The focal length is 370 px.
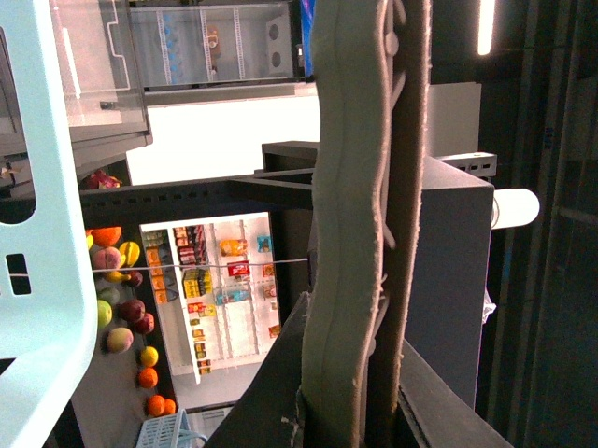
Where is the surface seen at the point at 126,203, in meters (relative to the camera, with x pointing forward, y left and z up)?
(0.626, 0.290, 0.041)

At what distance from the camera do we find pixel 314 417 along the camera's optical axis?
6.6 cm

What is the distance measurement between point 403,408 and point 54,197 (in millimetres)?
215

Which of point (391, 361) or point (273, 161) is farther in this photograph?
point (273, 161)

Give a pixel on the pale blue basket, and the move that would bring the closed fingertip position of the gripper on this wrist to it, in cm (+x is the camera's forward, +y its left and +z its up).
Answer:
[37,233], offset (10.7, 15.6, 1.8)

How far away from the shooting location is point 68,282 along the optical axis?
0.211 m

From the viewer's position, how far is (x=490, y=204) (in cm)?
25.9

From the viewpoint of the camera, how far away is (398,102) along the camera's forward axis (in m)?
0.065

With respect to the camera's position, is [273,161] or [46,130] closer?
[46,130]

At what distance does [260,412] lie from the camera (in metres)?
0.061

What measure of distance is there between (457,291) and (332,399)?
0.787 feet

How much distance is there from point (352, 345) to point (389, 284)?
0.013m

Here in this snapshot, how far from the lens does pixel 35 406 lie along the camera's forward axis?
165mm

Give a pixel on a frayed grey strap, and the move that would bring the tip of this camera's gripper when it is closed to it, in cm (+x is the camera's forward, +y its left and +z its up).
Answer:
[351,233], offset (-3.8, 0.0, 2.0)

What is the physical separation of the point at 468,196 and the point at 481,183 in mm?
15

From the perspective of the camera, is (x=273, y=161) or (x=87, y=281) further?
(x=273, y=161)

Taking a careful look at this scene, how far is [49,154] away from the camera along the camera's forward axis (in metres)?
0.202

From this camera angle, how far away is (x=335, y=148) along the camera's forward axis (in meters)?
0.065

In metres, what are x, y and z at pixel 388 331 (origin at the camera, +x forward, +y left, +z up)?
(0.066, -0.016, -0.018)
